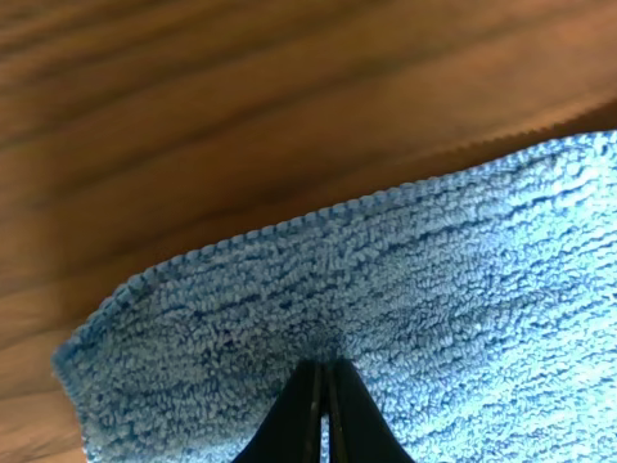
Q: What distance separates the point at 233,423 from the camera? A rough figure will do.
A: 9 centimetres
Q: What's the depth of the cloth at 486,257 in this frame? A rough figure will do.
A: 9 centimetres
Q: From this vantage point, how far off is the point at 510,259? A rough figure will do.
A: 9 centimetres
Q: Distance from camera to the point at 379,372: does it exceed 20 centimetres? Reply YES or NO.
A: NO
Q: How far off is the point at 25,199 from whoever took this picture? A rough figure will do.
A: 8 centimetres
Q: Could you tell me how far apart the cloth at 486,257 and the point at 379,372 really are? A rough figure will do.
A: 3 centimetres
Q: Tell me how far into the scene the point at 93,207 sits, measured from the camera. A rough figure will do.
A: 8 centimetres
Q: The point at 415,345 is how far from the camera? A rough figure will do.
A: 9 centimetres
